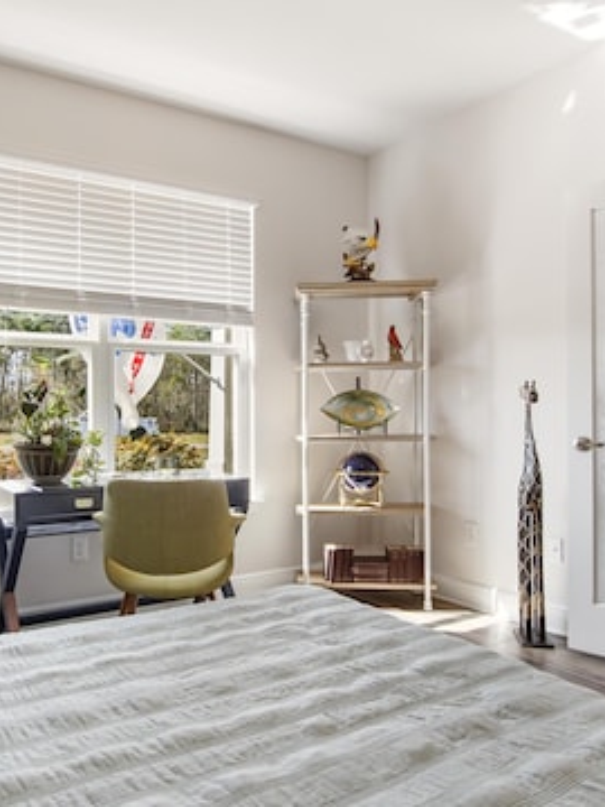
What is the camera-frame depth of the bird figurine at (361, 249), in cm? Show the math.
Opposite edges: (373, 219), (372, 279)
True size across the view ≈ 34.7 cm
Apparent size = √((373 − 372)² + (279 − 219)²) = 60 px
Focal length ≈ 700 px
Distance = focal length × true size ÷ apparent size = 700 × 34.7 ÷ 60 = 404.8 cm
